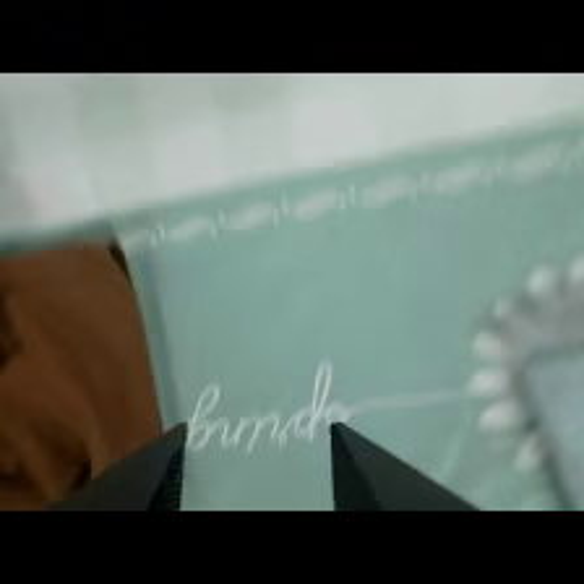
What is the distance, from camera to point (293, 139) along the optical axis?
1.081ft

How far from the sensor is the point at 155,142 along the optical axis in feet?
1.140

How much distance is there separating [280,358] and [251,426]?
0.047 m

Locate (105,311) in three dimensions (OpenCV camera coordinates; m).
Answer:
(-0.090, -0.008, 0.365)

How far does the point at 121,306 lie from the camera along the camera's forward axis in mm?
363

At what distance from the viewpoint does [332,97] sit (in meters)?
0.321

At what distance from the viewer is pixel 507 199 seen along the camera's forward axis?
0.305 m

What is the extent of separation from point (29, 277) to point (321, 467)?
21.4 centimetres

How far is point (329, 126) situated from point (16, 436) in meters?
0.272

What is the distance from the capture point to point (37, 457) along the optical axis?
388 mm

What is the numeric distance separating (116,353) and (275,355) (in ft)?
0.326

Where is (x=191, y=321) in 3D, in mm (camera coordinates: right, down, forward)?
(-37, -1, 357)

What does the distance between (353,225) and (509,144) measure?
86 mm

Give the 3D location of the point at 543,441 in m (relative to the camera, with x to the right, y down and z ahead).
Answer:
(0.156, 0.063, 0.322)

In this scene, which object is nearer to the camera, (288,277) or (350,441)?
(350,441)

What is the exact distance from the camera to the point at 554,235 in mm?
303

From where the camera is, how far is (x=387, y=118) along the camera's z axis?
315 millimetres

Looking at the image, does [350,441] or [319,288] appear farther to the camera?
[319,288]

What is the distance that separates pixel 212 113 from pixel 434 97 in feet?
0.394

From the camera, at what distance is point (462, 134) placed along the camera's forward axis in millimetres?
306
